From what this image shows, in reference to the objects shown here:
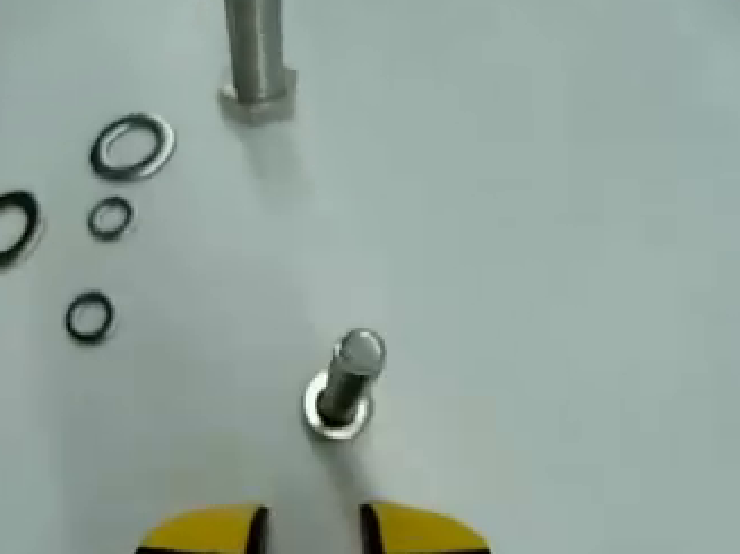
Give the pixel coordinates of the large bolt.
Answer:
(252,26)

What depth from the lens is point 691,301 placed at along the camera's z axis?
0.17 m

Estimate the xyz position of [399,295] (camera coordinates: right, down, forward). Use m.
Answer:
(0.010, 0.006, 0.155)

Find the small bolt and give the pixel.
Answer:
(345, 381)

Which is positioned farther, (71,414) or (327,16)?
(327,16)

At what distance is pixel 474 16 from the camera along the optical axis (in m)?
0.24

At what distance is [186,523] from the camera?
0.275 ft

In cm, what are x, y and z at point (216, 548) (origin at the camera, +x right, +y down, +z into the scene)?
(-2.7, 5.1, 7.7)

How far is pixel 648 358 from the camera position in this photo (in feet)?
0.52

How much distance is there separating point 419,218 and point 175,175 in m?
0.09

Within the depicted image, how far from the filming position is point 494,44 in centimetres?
22.9

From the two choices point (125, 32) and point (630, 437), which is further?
point (125, 32)

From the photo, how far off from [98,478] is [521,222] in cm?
16.9

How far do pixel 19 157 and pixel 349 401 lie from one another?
0.569 feet

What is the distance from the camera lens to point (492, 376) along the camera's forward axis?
147mm

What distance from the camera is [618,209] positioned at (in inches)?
7.44

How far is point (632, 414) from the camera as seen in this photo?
0.15 metres

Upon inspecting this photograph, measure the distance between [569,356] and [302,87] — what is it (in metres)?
0.15
